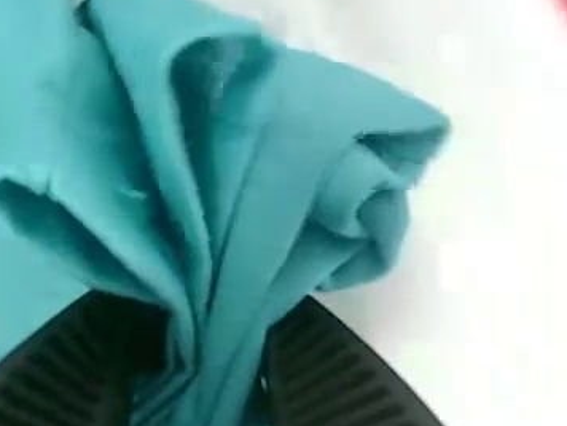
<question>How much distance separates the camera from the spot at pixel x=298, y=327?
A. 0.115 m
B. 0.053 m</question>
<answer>A. 0.115 m</answer>
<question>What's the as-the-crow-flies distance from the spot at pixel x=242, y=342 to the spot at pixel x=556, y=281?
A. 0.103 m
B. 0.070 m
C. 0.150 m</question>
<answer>A. 0.103 m</answer>
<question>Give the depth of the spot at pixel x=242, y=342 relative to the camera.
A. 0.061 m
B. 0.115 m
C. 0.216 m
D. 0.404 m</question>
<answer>B. 0.115 m</answer>
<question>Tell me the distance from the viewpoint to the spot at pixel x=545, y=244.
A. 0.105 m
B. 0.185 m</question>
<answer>B. 0.185 m</answer>
